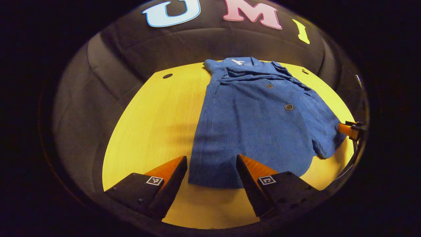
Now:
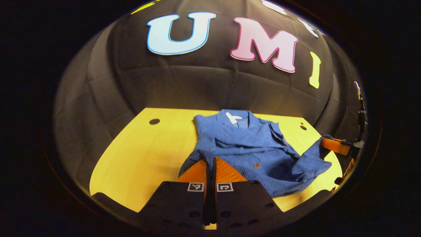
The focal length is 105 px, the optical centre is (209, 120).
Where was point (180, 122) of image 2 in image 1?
[190, 72]
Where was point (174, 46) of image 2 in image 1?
[173, 19]
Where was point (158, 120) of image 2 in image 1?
[170, 74]
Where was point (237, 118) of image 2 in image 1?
[242, 62]
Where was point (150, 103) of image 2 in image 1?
[159, 67]
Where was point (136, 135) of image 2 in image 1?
[155, 86]
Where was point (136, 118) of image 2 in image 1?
[150, 79]
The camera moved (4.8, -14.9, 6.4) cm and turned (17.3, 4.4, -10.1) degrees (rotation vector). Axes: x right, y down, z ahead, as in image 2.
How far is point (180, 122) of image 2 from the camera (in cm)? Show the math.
Same point in image 1: (190, 72)
Lens distortion: too large to triangulate
Depth by eye ≈ 43.4 cm
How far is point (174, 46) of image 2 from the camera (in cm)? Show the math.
Same point in image 1: (173, 19)
Lens distortion: too large to triangulate
Depth by eye ≈ 36.0 cm
